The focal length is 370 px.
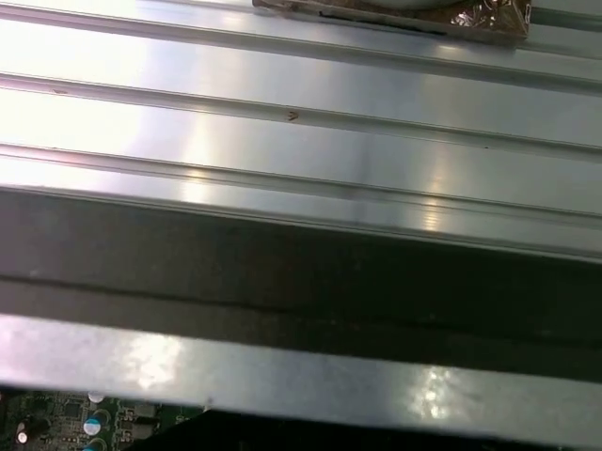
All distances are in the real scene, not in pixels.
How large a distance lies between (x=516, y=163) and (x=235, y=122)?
164mm

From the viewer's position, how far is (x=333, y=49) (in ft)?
0.710

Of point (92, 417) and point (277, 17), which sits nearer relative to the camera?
point (92, 417)

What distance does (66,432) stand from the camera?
7.02 inches

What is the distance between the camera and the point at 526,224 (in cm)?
21.3

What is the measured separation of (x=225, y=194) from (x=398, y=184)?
99mm

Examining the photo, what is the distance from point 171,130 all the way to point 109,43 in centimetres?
6.1

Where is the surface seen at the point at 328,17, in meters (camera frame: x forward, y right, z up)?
(0.215, 0.017, 0.123)

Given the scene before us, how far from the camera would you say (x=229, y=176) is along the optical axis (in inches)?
8.44

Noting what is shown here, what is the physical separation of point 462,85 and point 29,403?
0.284 m

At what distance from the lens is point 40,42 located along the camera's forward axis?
21.0cm

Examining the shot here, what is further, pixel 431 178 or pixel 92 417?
pixel 431 178

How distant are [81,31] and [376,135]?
7.07 inches

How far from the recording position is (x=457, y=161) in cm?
21.4

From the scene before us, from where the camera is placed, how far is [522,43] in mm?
218

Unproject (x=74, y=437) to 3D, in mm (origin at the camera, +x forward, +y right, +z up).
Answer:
(178, -108, -100)

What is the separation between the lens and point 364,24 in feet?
0.709

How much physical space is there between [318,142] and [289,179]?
2.7cm

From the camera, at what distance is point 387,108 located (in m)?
0.215

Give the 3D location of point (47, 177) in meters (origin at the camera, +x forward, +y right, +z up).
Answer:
(0.208, -0.141, 0.030)
